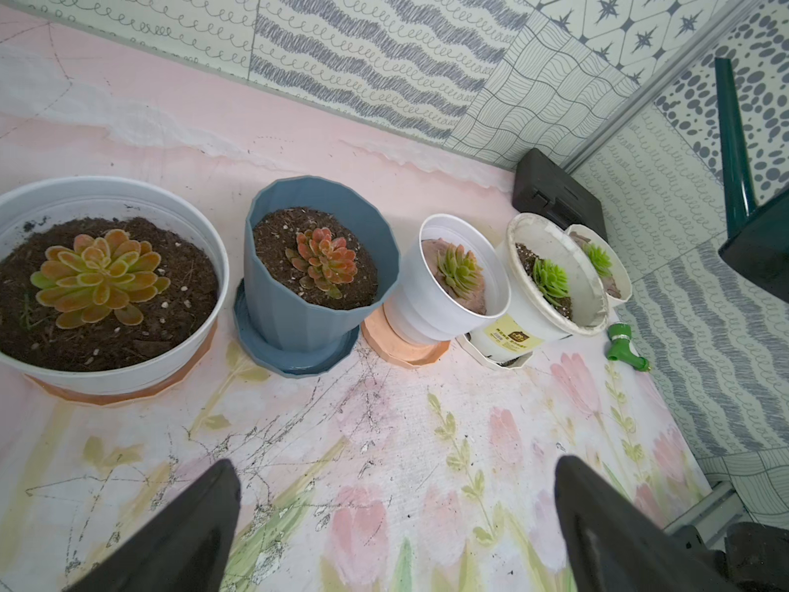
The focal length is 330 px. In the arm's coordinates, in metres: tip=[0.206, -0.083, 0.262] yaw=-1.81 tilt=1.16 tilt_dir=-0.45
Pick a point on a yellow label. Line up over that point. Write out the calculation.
Yellow label: pixel (503, 331)
Where the gripper would land: (264, 527)
Error right in the image ≈ 0.242 m
Error up in the image ≈ 0.198 m
Image right, in the arm's axes = (cos(yaw), sin(yaw)) = (cos(-1.81), sin(-1.81)) = (-0.237, -0.972)
Image up, in the arm's axes = (-sin(yaw), cos(yaw)) = (0.972, -0.237)
Move = error right * image right + error up * image up = 0.242 * (-0.237, -0.972) + 0.198 * (0.972, -0.237) = (0.135, -0.282) m
New position = tip + move = (0.206, -0.083) + (0.135, -0.282) = (0.341, -0.365) m
Distance to move = sqrt(0.135^2 + (-0.282)^2) = 0.313 m
Lined up before moving (within 0.02 m)? 0.313 >= 0.02, so no
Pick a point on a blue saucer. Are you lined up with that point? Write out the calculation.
Blue saucer: pixel (296, 364)
Where the gripper would land: (264, 527)
Error right in the image ≈ 0.000 m
Error up in the image ≈ 0.130 m
Image right, in the arm's axes = (cos(yaw), sin(yaw)) = (cos(-1.81), sin(-1.81)) = (-0.237, -0.972)
Image up, in the arm's axes = (-sin(yaw), cos(yaw)) = (0.972, -0.237)
Move = error right * image right + error up * image up = 0.000 * (-0.237, -0.972) + 0.130 * (0.972, -0.237) = (0.126, -0.031) m
New position = tip + move = (0.206, -0.083) + (0.126, -0.031) = (0.332, -0.114) m
Distance to move = sqrt(0.126^2 + (-0.031)^2) = 0.130 m
Lined up (within 0.02 m)? 0.130 >= 0.02, so no
